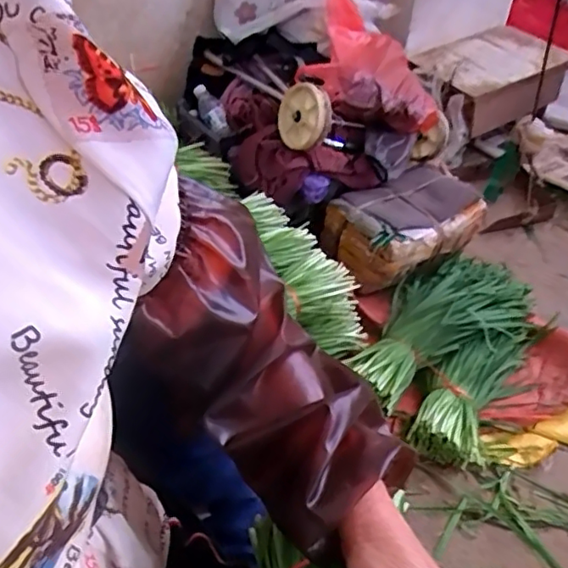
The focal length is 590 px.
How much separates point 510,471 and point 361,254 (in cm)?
52.9

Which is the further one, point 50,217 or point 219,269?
point 219,269

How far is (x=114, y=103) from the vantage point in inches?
8.88

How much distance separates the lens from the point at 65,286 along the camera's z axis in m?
0.22

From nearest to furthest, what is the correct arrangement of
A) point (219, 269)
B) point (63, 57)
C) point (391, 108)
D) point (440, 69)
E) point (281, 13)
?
point (63, 57) < point (219, 269) < point (391, 108) < point (281, 13) < point (440, 69)

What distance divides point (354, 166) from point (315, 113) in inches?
6.85

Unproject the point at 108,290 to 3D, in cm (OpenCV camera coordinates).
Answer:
(-6.9, 0.2, 23.3)

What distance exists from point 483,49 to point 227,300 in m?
1.83

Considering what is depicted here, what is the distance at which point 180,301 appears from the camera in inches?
13.38

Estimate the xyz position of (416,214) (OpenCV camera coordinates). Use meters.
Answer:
(0.306, -0.161, 1.369)

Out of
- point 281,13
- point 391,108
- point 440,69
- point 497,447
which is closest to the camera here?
point 497,447

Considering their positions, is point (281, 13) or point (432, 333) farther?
point (281, 13)

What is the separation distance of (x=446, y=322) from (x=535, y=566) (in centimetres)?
44.8

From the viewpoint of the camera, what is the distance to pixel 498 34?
1.91 metres

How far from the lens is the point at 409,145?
1368mm

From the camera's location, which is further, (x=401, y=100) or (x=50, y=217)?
(x=401, y=100)

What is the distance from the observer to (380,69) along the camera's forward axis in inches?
55.03

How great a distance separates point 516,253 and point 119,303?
5.078 feet

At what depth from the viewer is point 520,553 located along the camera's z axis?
3.084 feet

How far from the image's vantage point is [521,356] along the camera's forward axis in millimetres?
1255

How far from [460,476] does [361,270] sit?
492 millimetres

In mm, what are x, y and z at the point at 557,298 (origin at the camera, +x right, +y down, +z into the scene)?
(679, 37, 1475)

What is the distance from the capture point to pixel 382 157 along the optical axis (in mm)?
1293
